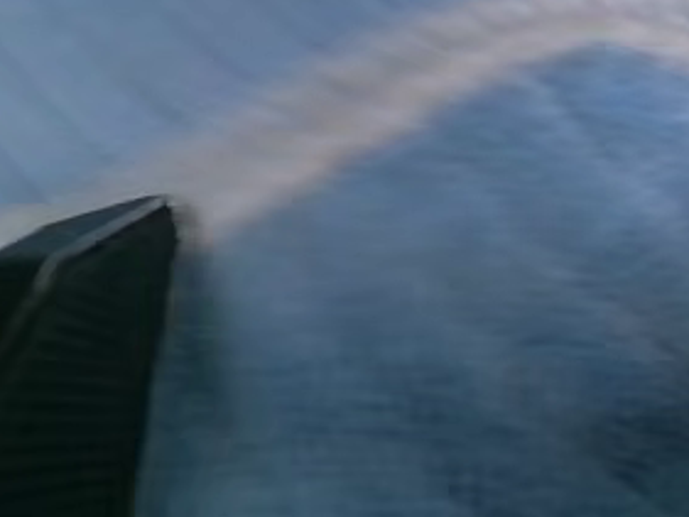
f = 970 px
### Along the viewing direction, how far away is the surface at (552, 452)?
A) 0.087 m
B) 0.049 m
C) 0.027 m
A) 0.087 m

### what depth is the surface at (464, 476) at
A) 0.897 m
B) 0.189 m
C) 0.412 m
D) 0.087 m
D) 0.087 m

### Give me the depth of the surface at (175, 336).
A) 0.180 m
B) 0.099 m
B) 0.099 m

